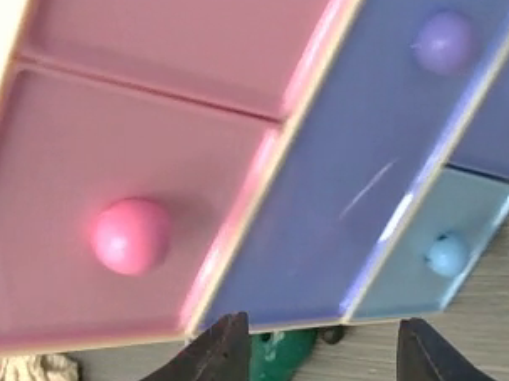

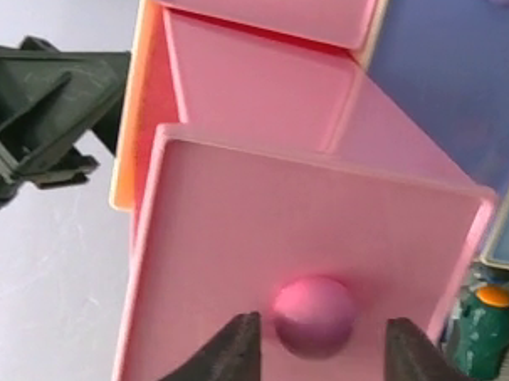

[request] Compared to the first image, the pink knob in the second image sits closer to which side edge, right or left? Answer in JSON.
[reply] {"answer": "right"}
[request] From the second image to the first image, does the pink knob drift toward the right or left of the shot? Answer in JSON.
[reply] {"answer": "left"}
